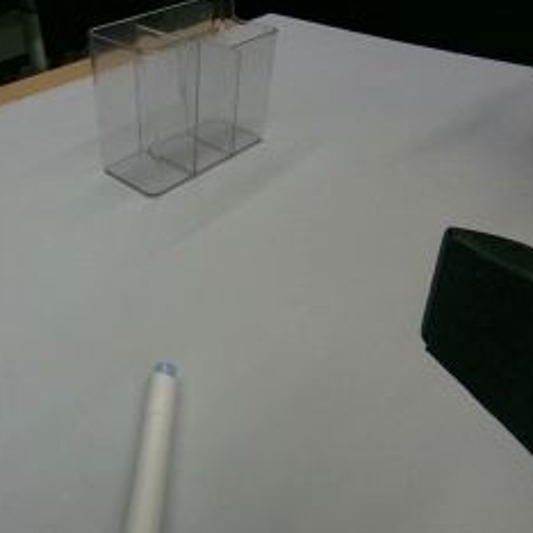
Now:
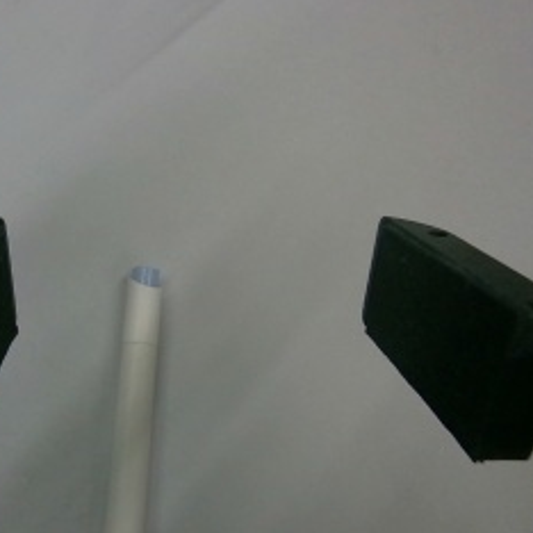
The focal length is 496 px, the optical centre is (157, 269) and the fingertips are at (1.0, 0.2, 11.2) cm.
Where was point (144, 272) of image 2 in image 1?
[164, 365]
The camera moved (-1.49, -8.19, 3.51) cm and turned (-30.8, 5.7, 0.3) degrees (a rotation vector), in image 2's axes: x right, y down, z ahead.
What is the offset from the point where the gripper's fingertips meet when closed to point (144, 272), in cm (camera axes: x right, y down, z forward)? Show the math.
Same point in image 1: (164, 365)
Lens distortion: small
With the camera's turn undone = (164, 365) rotated by (30.8, -5.7, -0.3) degrees = (112, 90)
Parallax in y = 90 - 272 = -182 px
Pixels from centre = 90 - 269 = -179 px
Depth = (focal length * move down - pixels from centre * move ahead) / parallax = (496 * (-8.19) - (-179) * 3.51) / (-182) = (-4062.24 - (-628.29)) / (-182) = -3433.95 / (-182) = 18.9 cm
Right of the camera = (x - centre x) * depth / focal length = (144 - 157) * 18.9 / 496 = -0.5 cm
Down from the camera = (y - centre y) * depth / focal length = (272 - 269) * 18.9 / 496 = 0.1 cm
Offset = (right, down, depth) - fingertips = (-0.5, 0.1, 18.9) - (1.0, 0.2, 11.2) = (-1.5, -0.1, 7.7) cm
Between the fingers? no
